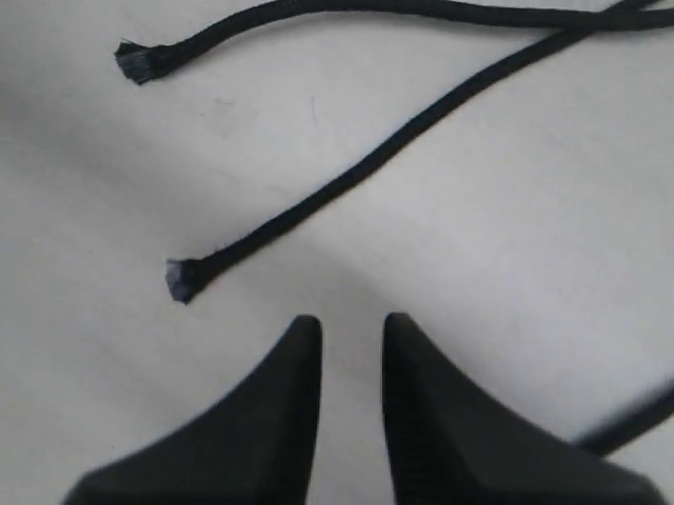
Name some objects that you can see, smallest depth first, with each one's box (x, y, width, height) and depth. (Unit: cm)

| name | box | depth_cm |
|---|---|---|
| black cord | [574, 385, 100, 72] | 19.2 |
| black cord | [166, 0, 489, 304] | 20.4 |
| black cord | [116, 0, 558, 84] | 20.5 |

